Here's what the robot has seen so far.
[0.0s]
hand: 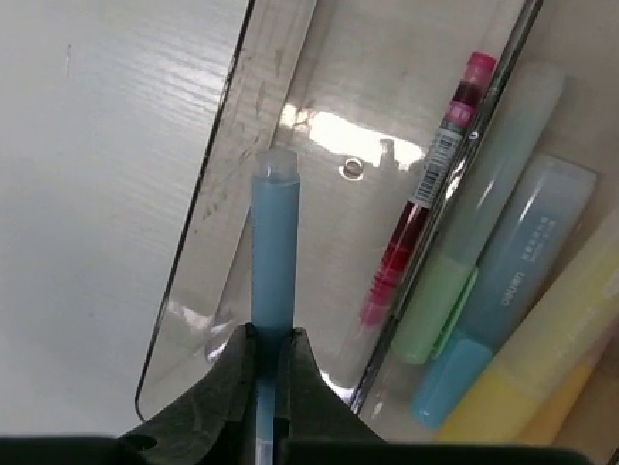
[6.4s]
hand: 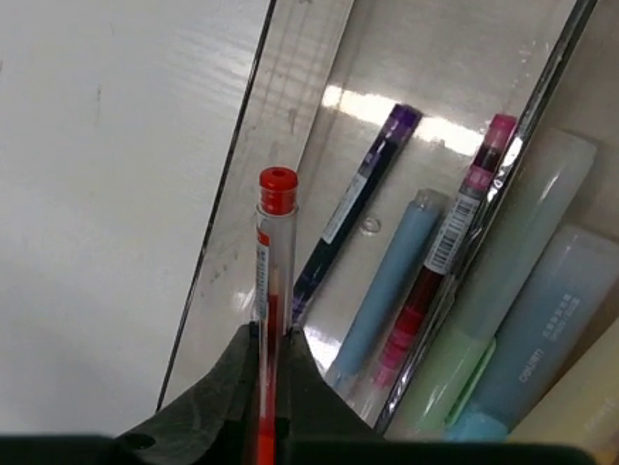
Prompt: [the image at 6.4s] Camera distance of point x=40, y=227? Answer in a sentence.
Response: The depth of point x=40, y=227 is 291 millimeters.

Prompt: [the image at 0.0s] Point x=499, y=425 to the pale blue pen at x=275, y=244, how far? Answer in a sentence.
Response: distance from point x=499, y=425 to the pale blue pen at x=275, y=244 is roughly 119 millimeters

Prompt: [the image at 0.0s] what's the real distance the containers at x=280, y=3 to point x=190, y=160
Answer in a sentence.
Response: Measured in 3D, the distance from the containers at x=280, y=3 to point x=190, y=160 is 76 millimeters.

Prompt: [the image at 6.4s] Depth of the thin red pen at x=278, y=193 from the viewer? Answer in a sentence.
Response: The distance between the lens and the thin red pen at x=278, y=193 is 118 millimeters.

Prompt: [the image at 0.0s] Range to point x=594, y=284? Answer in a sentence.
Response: The distance between the lens and point x=594, y=284 is 186 millimeters.

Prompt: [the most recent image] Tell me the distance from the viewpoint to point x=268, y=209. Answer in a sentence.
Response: Relative to the camera, point x=268, y=209 sits at a depth of 120 millimeters.

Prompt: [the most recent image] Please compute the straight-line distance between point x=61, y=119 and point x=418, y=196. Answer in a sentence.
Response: From point x=61, y=119 to point x=418, y=196 it is 179 millimeters.

